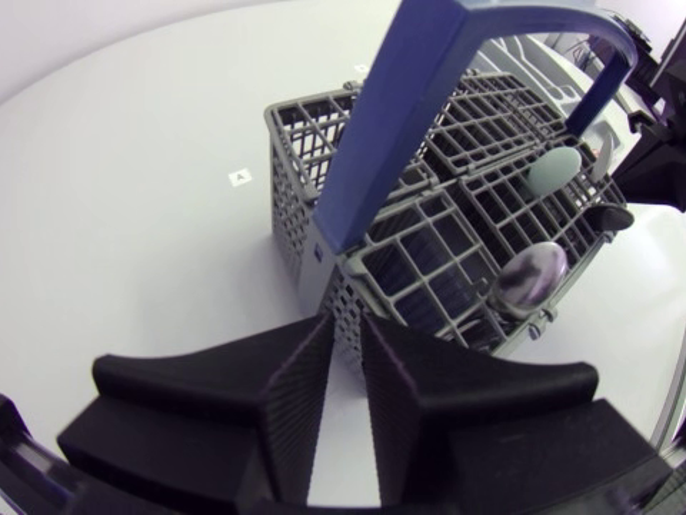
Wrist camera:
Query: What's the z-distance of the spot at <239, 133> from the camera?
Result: Its depth is about 28.5cm.
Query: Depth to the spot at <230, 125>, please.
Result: Around 28.8cm.
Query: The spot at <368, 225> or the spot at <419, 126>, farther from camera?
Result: The spot at <368, 225> is the farther one.
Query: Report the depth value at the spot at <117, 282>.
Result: Roughly 20.3cm from the viewpoint.
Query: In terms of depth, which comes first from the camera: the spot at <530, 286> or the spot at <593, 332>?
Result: The spot at <530, 286> is the nearer one.
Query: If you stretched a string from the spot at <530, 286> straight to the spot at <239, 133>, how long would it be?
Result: They're about 27.6cm apart.
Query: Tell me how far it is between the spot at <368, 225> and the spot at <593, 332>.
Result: Best guess: 30.6cm.
